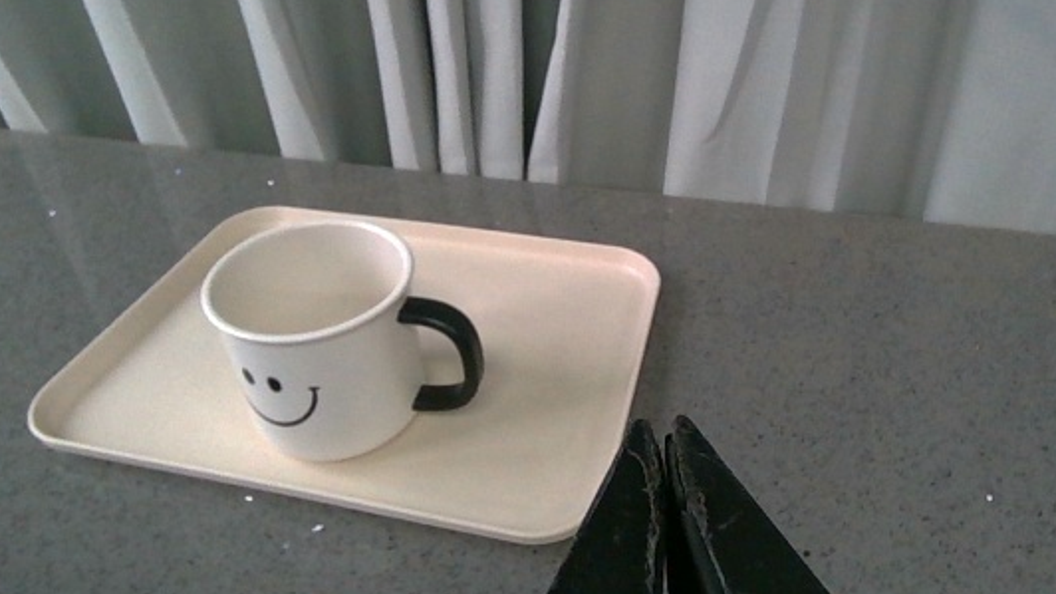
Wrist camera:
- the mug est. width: 0.08m
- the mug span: 0.12m
